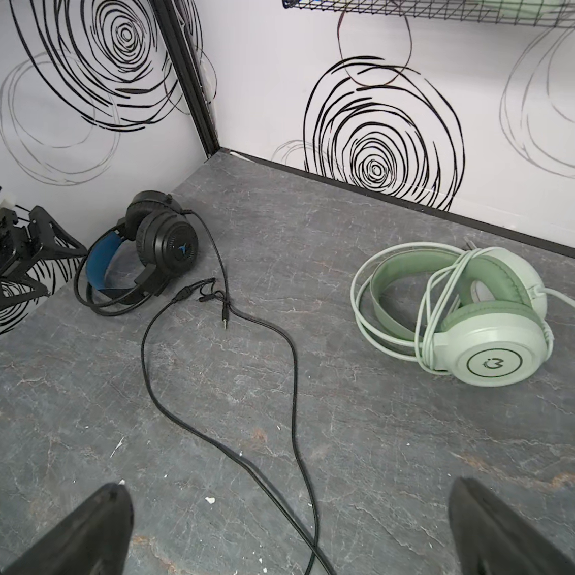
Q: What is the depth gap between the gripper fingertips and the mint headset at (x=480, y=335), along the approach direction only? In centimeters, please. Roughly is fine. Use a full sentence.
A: In the pointing direction, the distance still to close between the jaws and the mint headset at (x=480, y=335) is 23 centimetres.
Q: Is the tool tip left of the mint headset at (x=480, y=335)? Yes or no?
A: yes
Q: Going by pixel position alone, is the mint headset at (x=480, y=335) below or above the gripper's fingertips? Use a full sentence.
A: In the shot, the mint headset at (x=480, y=335) is above the gripper's fingertips.
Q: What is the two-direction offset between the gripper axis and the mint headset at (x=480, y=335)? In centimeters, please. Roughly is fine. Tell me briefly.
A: Move 20 centimetres right and 9 centimetres down.
